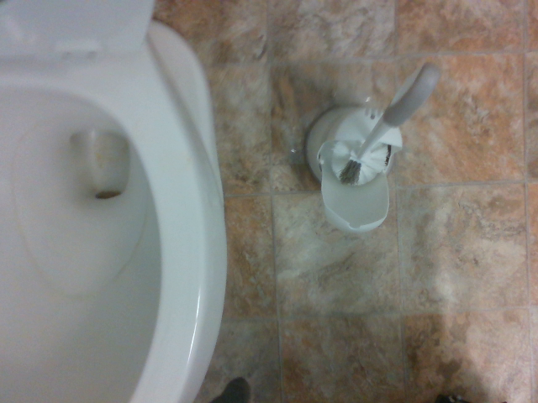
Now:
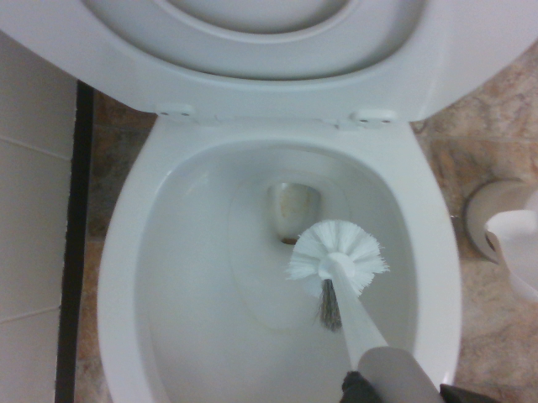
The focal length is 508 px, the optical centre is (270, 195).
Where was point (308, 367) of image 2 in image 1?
[105, 328]
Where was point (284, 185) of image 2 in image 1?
[93, 132]
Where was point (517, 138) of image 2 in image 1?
[359, 58]
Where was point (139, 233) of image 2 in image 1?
out of view
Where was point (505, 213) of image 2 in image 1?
[329, 144]
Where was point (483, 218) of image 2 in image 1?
[316, 149]
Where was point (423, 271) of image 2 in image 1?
[167, 228]
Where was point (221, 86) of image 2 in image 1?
out of view
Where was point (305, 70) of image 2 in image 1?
out of view
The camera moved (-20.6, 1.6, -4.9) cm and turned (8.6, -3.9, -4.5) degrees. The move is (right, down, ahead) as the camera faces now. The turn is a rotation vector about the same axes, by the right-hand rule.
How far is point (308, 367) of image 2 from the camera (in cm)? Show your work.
Same point in image 1: (105, 328)
Lens distortion: small
Corrected for the turn = (105, 328) rotated by (-8.6, 3.9, 4.5) degrees = (122, 397)
Shift in x = 122 - 308 = -186 px
Pixels from centre = 122 - 270 = -148 px
Depth = (focal length * move right - pixels from centre * move ahead) / shift = (508 * (-20.6) - (-148) * (-4.9)) / (-186) = (-10464.8 - 725.2) / (-186) = -11190 / (-186) = 60.2 cm
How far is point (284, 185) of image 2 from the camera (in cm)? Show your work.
Same point in image 1: (93, 132)
Lens distortion: small
Corrected for the turn = (93, 132) rotated by (-8.6, 3.9, 4.5) degrees = (135, 197)
Shift in x = 135 - 284 = -149 px
Pixels from centre = 135 - 270 = -135 px
Depth = (focal length * move right - pixels from centre * move ahead) / shift = (508 * (-20.6) - (-135) * (-4.9)) / (-149) = (-10464.8 - 661.5) / (-149) = -11126.3 / (-149) = 74.7 cm
